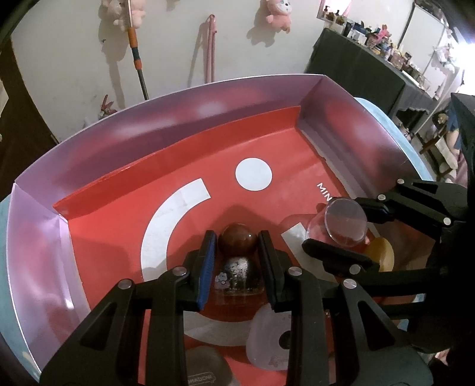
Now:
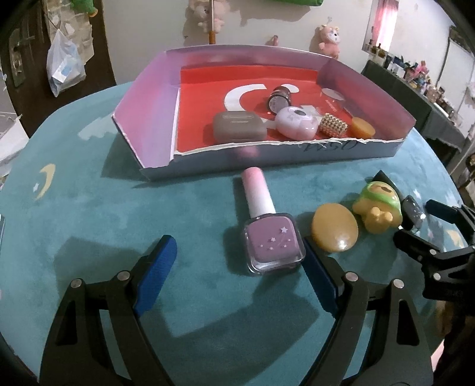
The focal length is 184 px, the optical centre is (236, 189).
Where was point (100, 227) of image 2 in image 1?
out of view
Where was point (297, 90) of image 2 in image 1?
[268, 174]
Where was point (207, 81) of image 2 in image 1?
[102, 205]
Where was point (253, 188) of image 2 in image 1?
out of view
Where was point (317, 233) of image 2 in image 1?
out of view
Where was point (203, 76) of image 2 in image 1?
[90, 200]
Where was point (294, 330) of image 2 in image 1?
out of view
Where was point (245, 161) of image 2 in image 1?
out of view
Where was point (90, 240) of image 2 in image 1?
out of view
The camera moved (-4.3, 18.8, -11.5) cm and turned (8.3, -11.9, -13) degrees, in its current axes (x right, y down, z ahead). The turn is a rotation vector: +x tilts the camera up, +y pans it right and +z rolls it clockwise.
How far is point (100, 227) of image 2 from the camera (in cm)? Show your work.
Same point in image 1: out of view, so can't triangulate
Depth: about 11.8 cm
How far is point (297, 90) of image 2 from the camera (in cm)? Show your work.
Same point in image 1: (268, 174)
Lens distortion: too large to triangulate
Depth: about 26.7 cm
